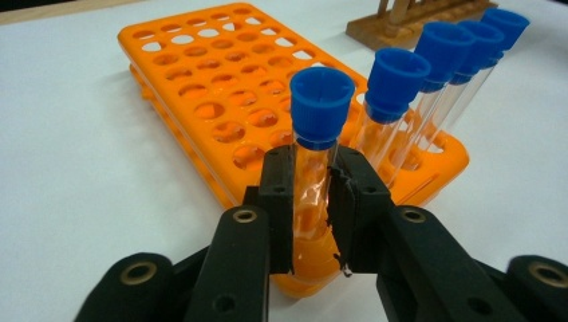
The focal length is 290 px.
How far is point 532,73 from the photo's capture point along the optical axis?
0.32 m

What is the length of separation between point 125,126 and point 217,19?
126 millimetres

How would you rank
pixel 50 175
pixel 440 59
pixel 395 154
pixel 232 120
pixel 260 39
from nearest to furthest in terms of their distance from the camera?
pixel 440 59 → pixel 395 154 → pixel 232 120 → pixel 50 175 → pixel 260 39

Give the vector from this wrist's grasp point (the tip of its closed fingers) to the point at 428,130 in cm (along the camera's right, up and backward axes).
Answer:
(5.9, 2.2, -2.4)

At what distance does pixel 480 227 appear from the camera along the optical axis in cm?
18.6

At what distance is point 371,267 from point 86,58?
1.077 feet

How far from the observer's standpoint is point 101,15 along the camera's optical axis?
350mm

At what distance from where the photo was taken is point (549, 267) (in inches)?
2.24

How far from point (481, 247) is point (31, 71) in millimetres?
389

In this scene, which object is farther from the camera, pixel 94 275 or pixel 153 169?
pixel 153 169

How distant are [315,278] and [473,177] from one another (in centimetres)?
17.6

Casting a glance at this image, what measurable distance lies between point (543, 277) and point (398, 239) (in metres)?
0.03

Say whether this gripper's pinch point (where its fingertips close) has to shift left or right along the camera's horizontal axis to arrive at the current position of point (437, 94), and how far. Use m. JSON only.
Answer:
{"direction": "right", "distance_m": 0.047}

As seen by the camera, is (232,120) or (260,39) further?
(260,39)

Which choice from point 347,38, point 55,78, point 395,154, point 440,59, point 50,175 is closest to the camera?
point 440,59

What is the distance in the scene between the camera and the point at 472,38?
9.2cm

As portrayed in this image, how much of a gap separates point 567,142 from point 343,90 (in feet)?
0.94

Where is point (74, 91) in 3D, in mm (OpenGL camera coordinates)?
(-182, 60, -251)

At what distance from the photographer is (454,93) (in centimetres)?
12.0

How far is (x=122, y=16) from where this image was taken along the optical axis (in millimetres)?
352

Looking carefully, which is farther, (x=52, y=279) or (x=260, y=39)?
(x=260, y=39)

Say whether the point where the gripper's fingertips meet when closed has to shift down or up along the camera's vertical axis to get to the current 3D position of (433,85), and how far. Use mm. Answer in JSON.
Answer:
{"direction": "up", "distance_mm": 34}

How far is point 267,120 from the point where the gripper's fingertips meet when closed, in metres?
0.07

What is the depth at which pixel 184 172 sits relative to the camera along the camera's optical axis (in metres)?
0.20

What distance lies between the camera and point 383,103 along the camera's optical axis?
7.9 centimetres

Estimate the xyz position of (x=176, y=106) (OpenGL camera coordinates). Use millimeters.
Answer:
(-64, 32, -172)

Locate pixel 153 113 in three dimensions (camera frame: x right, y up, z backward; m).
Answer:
(-0.108, 0.040, -0.239)
